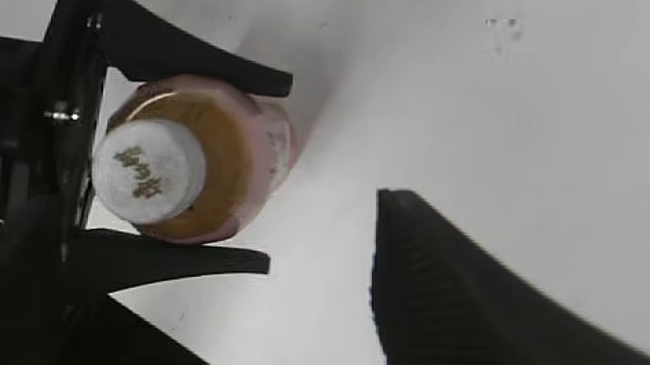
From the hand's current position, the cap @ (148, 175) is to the left.
